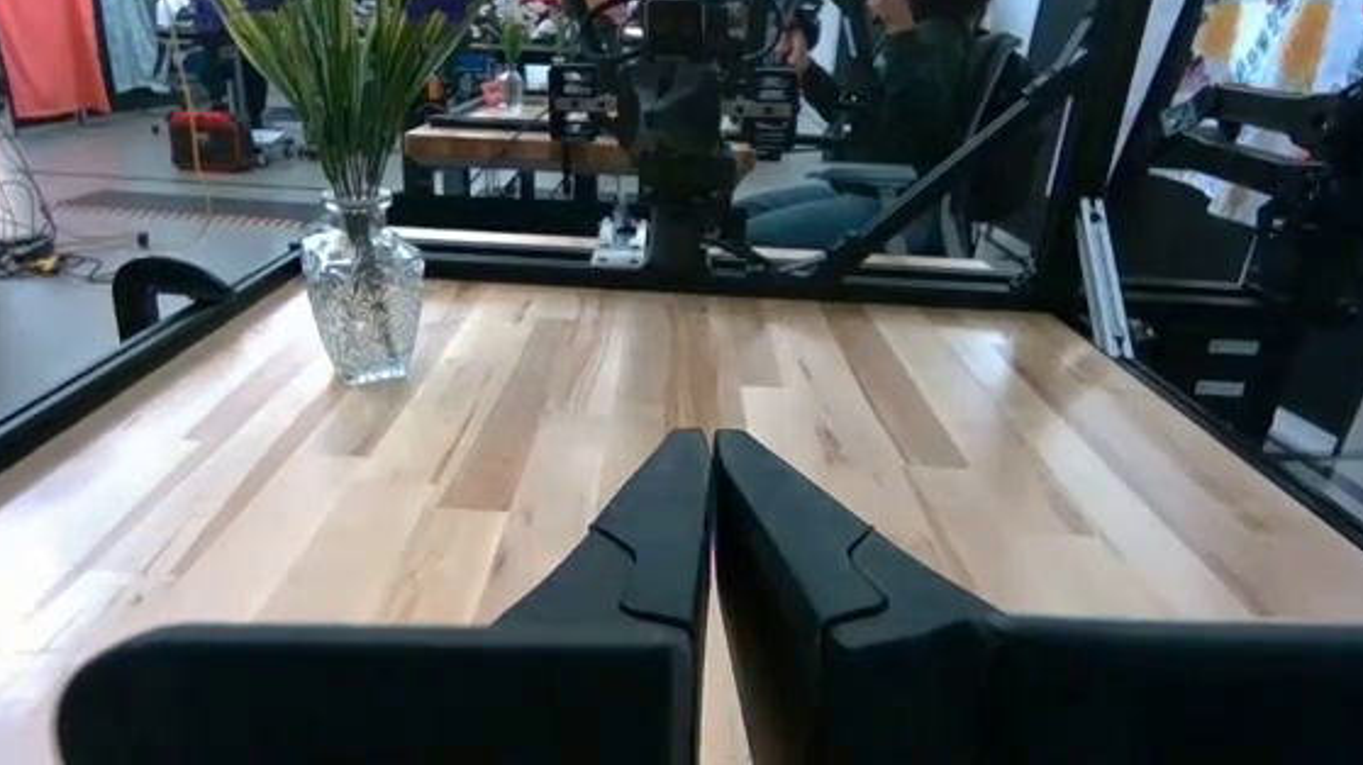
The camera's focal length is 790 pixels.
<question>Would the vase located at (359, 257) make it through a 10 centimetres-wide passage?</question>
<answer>yes</answer>
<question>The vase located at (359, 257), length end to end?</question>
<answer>around 12.9 centimetres</answer>
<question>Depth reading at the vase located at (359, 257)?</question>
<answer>around 51.4 centimetres</answer>
